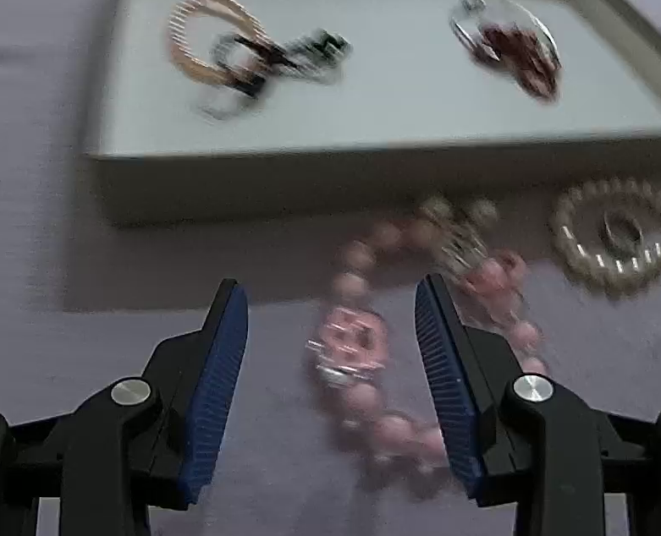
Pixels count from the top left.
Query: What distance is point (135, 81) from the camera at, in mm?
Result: 208 mm
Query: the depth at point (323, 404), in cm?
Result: 14.9 cm
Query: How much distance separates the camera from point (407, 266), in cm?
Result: 18.0 cm
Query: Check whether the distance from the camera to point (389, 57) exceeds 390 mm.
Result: no
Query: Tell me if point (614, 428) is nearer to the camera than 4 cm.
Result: no
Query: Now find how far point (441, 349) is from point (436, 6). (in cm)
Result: 25.9 cm
